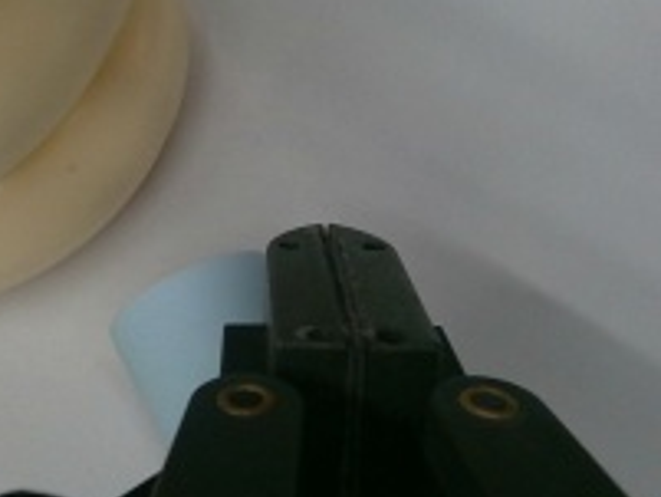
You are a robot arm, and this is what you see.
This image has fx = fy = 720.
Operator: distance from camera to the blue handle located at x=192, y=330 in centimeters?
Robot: 9.2 cm
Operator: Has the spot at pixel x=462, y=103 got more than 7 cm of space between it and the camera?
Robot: yes
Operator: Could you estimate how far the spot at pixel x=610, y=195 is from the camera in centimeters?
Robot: 13.9 cm
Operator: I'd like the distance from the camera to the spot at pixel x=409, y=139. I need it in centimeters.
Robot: 14.6 cm
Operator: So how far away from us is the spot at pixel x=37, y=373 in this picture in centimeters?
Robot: 13.5 cm
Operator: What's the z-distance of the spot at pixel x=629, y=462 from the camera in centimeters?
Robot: 12.4 cm
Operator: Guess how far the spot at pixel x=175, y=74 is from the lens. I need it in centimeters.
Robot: 13.4 cm
